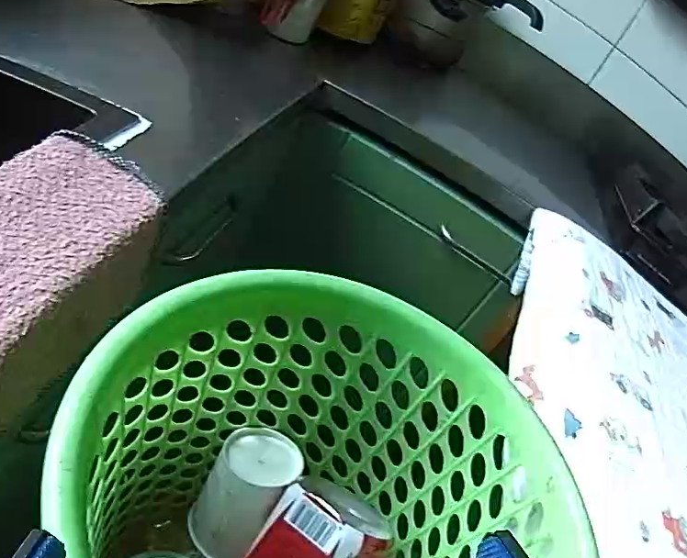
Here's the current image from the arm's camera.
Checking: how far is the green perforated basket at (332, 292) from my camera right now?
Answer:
From the lens, the green perforated basket at (332, 292) is about 30.9 cm away.
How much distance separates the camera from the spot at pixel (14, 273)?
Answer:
The distance between the lens and the spot at pixel (14, 273) is 25.0 cm.
